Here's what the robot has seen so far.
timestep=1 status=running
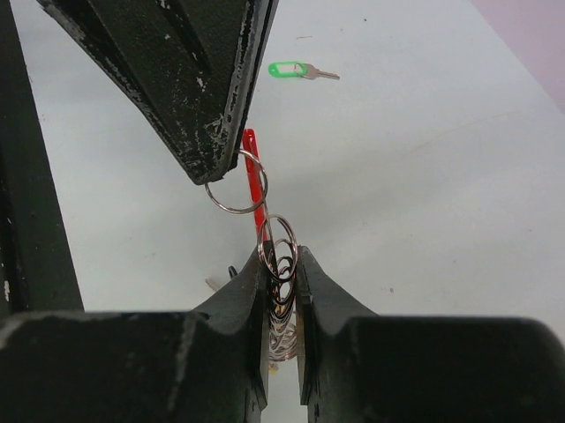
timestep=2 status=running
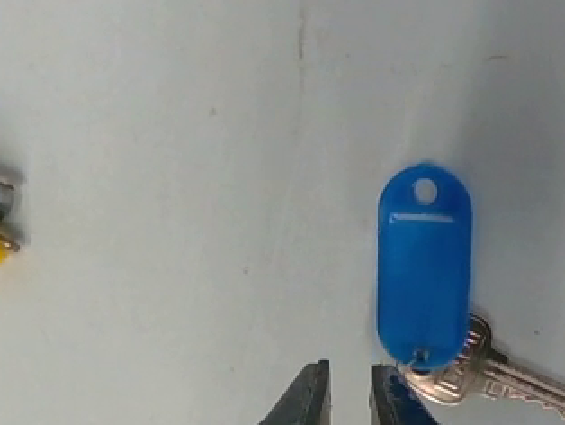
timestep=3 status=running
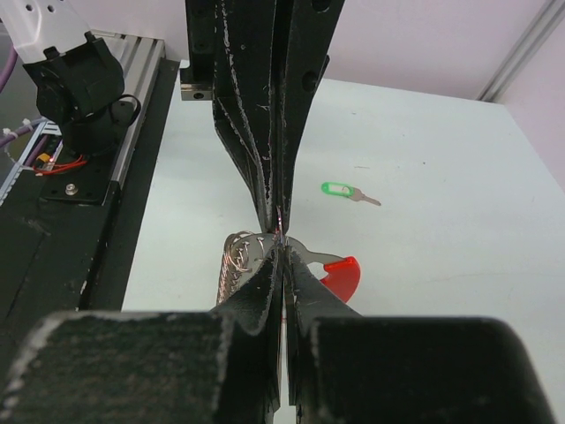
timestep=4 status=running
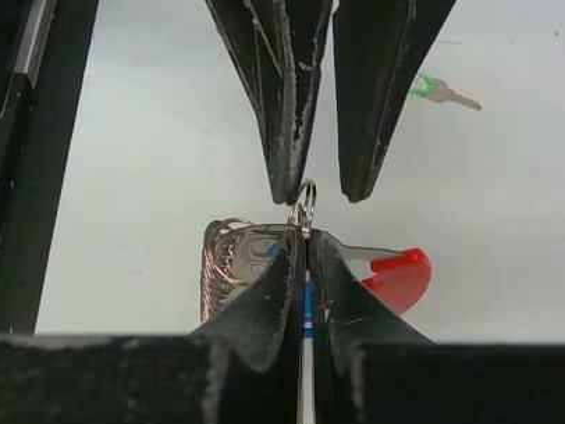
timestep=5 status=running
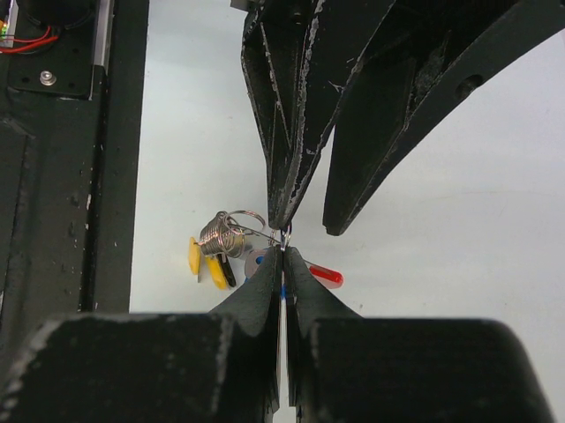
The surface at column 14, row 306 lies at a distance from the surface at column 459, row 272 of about 49.3 cm.
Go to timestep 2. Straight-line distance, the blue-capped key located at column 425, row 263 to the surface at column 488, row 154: 2.9 cm.
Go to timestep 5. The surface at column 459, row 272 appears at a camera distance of 45.2 cm.
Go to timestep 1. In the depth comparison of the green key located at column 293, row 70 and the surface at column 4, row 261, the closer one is the surface at column 4, row 261.
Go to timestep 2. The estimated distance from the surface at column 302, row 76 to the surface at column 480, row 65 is 4.3 cm.
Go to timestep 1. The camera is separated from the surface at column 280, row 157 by 36.3 cm.
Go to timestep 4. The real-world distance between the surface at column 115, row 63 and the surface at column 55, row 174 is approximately 10.6 cm.
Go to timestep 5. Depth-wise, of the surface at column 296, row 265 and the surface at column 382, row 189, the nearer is the surface at column 296, row 265.
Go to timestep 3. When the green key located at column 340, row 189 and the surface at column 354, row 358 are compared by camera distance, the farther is the green key located at column 340, row 189.
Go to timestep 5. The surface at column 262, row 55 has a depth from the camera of 14.3 cm.
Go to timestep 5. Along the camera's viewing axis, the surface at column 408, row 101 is 11.6 cm out.
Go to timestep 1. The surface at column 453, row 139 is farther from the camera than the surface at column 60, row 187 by 16.5 cm.
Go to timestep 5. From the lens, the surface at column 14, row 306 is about 30.3 cm away.
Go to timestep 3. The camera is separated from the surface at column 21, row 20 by 33.0 cm.
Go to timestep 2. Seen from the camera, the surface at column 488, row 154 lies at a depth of 16.0 cm.
